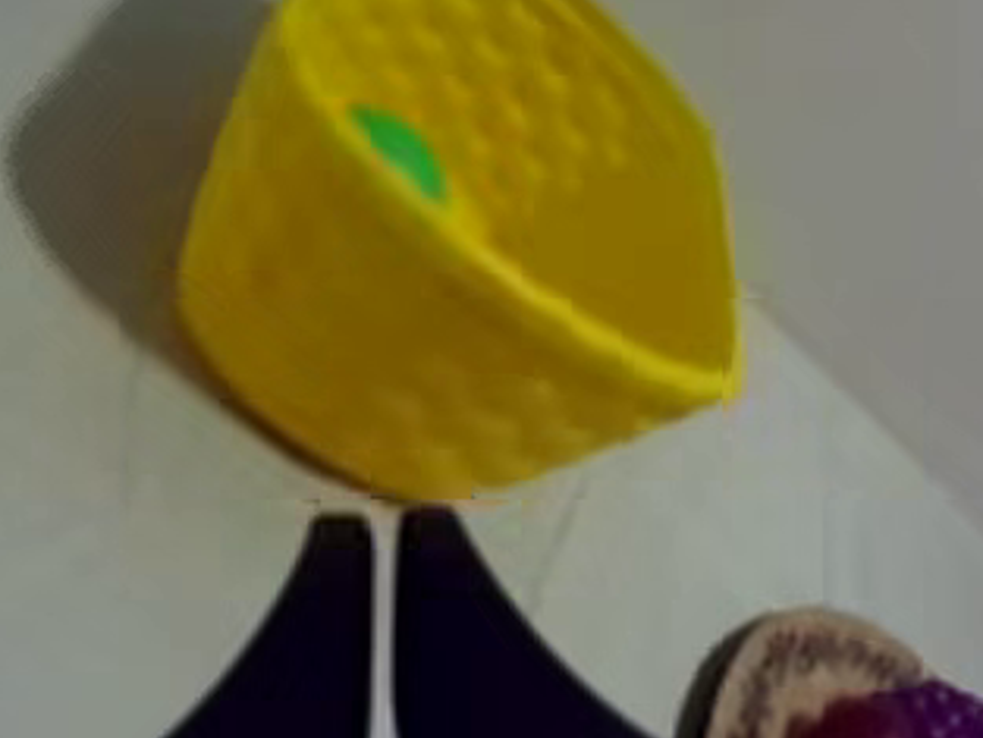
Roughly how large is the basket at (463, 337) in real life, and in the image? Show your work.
True size ≈ 17.5 cm
Edge pixels: (243, 85), (734, 390)
Size in the image = √((734 − 243)² + (390 − 85)²) = 578 px
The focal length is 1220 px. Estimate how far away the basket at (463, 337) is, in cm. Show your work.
Depth = focal length × true size / size in the image = 1220 × 17.5 / 578 = 36.9 cm
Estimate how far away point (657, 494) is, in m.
0.532
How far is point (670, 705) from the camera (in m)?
0.446
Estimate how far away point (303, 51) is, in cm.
33.2
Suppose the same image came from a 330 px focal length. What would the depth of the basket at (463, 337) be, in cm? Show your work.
Depth = focal length × true size / size in the image = 330 × 17.5 / 578 = 10.0 cm
